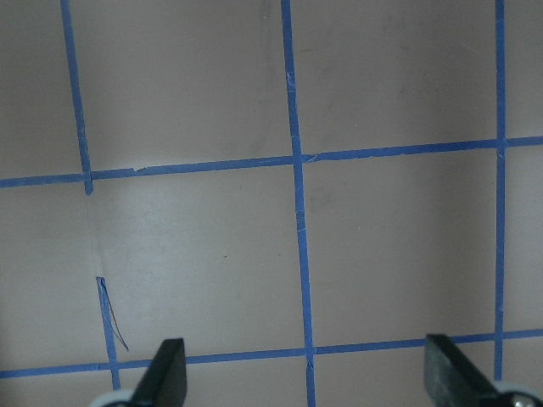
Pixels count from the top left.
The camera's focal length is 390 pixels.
Would you say the point at (116, 213) sits under 600mm away from the camera? Return JSON.
=> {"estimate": true}
Let me check the distance from the point at (82, 22) to the point at (129, 36). [mm] Return JSON.
=> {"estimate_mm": 53}
Can you measure the point at (434, 60) to the point at (445, 277) in mm? Return JSON.
=> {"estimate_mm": 256}
I'd like the distance from the camera to the point at (82, 22). [mm] Return JSON.
=> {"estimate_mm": 437}
If you measured straight from the point at (35, 13) to the point at (264, 144) with a ruler, what would you get in mm? Return JSON.
=> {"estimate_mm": 292}
